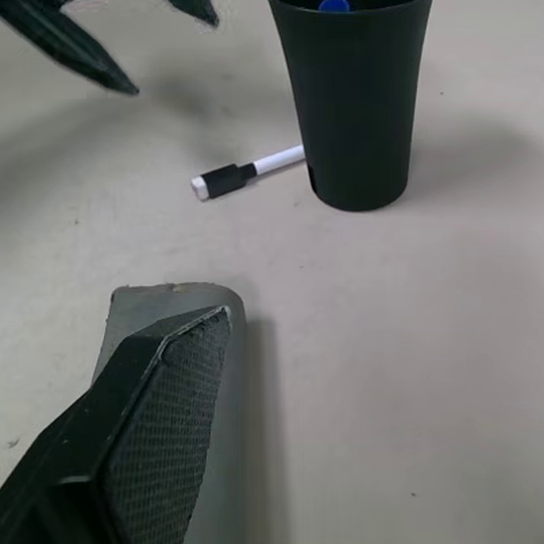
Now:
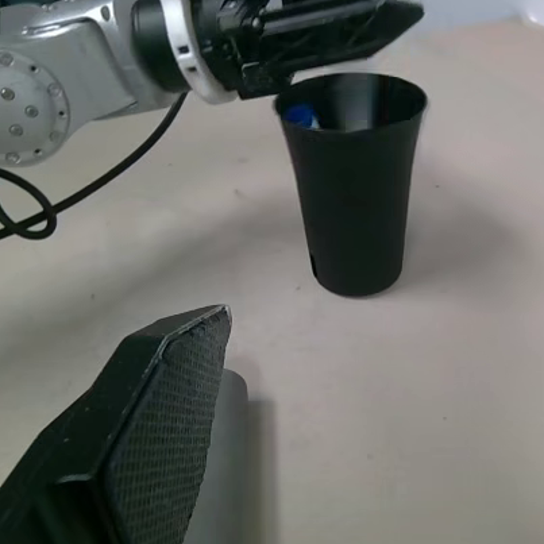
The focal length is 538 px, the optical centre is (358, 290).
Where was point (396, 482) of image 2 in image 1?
[407, 401]
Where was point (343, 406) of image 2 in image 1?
[348, 325]
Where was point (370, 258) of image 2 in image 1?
[374, 167]
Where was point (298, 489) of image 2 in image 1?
[303, 410]
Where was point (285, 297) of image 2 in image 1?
[282, 214]
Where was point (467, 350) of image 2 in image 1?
[480, 264]
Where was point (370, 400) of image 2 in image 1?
[377, 317]
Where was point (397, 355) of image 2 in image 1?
[405, 271]
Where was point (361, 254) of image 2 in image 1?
[363, 162]
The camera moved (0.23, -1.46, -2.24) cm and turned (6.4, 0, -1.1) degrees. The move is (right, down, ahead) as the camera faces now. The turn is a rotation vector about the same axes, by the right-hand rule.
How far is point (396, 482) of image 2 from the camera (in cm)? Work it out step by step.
Same point in image 1: (407, 401)
Lens distortion: small
Without the rotation = (407, 401) rotated by (-6.4, 0, 1.1) degrees = (406, 466)
Disparity in y = 466 - 482 = -16 px
Pixels from centre = 466 - 290 = 176 px
Depth = (focal length * move down - pixels from centre * move ahead) / disparity = (538 * (-1.46) - 176 * (-2.24)) / (-16) = (-785.48 - (-394.24)) / (-16) = -391.24 / (-16) = 24.5 cm
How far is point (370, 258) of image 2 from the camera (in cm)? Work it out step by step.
Same point in image 1: (374, 167)
Lens distortion: small
Without the rotation = (374, 167) rotated by (-6.4, 0, 1.1) degrees = (375, 229)
Disparity in y = 229 - 258 = -29 px
Pixels from centre = 229 - 290 = -61 px
Depth = (focal length * move down - pixels from centre * move ahead) / disparity = (538 * (-1.46) - (-61) * (-2.24)) / (-29) = (-785.48 - 136.64) / (-29) = -922.12 / (-29) = 31.8 cm
